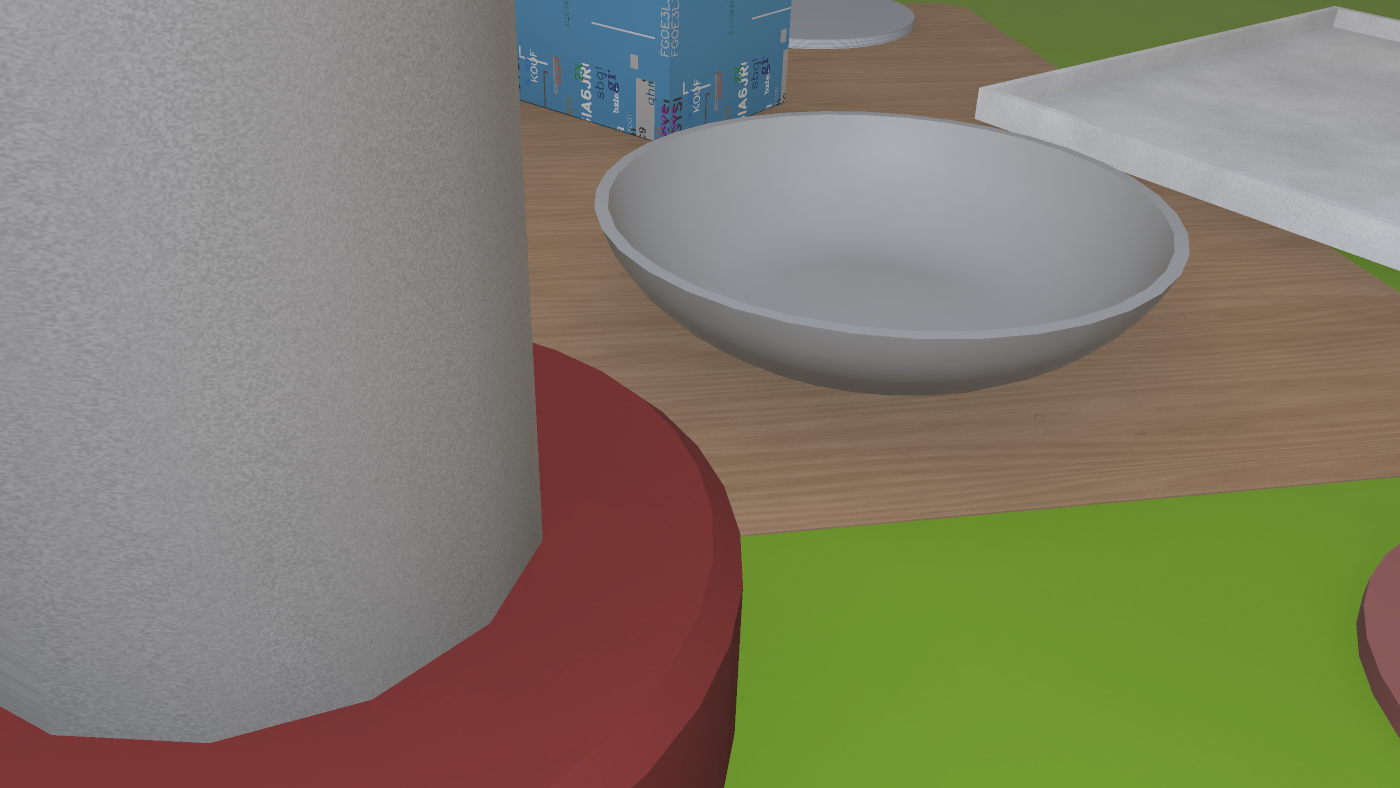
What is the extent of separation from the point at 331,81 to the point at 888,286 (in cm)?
21.1

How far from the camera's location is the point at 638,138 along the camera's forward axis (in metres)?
0.398

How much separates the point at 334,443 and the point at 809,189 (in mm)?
226

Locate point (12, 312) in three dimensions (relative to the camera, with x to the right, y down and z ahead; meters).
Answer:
(-0.057, -0.007, 0.100)

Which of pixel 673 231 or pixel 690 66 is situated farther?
pixel 690 66

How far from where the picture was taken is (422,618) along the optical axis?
0.437 ft

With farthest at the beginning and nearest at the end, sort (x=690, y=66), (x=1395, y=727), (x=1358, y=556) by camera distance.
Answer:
(x=690, y=66)
(x=1358, y=556)
(x=1395, y=727)

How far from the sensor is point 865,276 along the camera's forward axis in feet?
0.987

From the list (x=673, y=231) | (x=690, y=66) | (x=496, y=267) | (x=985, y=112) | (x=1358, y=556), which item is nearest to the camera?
(x=496, y=267)

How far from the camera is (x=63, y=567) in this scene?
0.114m

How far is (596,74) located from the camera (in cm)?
39.9

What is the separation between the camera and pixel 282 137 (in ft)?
0.324

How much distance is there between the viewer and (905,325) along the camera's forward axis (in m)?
0.278

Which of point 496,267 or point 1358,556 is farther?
point 1358,556

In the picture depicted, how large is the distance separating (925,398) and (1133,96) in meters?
0.242

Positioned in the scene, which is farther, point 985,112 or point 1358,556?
point 985,112

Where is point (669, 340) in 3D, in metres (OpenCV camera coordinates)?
(-0.007, -0.012, 0.278)

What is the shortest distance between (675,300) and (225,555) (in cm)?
13.1

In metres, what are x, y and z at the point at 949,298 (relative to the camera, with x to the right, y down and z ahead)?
(0.061, -0.023, 0.291)

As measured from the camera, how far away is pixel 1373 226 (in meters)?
0.324

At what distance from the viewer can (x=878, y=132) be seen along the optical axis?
12.79 inches

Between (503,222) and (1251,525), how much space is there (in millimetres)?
161

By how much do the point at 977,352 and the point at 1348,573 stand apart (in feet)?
0.246
